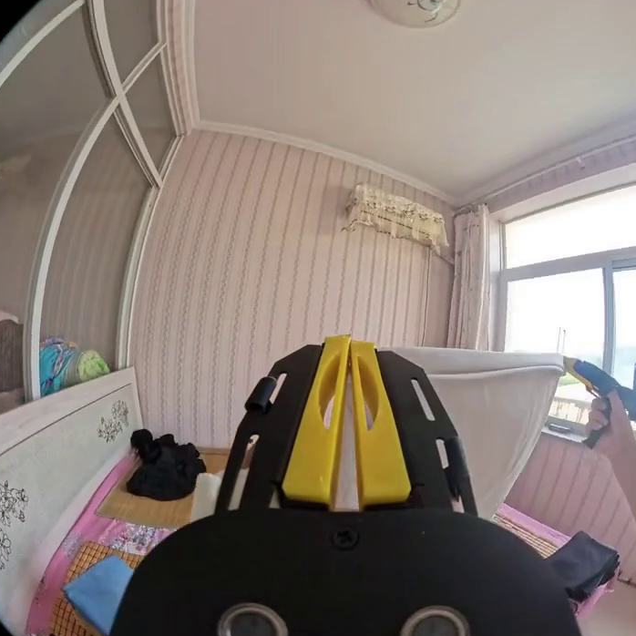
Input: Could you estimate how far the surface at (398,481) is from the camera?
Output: 0.06 m
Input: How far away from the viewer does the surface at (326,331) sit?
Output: 2.01 m
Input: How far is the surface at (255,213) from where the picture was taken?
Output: 1.78 m
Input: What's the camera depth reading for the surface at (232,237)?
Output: 1.77 m
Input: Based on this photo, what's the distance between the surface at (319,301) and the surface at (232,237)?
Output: 0.80 m
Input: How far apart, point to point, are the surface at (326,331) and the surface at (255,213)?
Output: 1.04 m
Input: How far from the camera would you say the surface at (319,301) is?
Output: 1.99 m
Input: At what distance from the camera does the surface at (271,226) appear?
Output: 1.85 m
